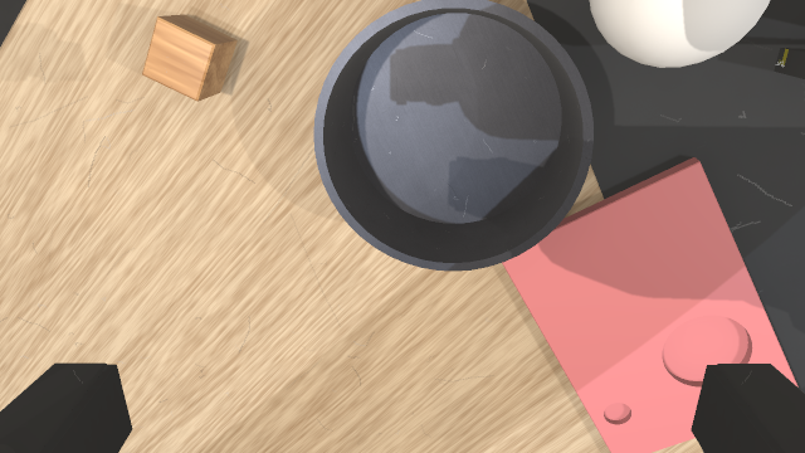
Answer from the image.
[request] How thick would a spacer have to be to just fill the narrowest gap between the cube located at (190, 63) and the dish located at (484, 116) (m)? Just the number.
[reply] 0.056
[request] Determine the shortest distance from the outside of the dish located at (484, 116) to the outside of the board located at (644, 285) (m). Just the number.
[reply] 0.015
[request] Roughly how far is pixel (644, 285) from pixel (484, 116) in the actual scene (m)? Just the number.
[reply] 0.122
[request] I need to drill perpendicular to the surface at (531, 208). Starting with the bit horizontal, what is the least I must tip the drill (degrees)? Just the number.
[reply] 5
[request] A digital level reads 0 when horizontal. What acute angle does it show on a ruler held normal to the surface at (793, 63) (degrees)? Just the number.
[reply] 0
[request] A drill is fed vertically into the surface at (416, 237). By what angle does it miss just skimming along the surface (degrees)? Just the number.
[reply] 5
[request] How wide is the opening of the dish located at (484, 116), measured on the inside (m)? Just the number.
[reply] 0.110
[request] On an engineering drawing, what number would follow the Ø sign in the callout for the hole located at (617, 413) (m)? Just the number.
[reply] 0.015
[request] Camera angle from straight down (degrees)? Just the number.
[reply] 23
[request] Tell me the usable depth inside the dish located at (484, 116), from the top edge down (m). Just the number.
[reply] 0.042
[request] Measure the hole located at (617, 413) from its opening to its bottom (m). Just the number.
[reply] 0.004
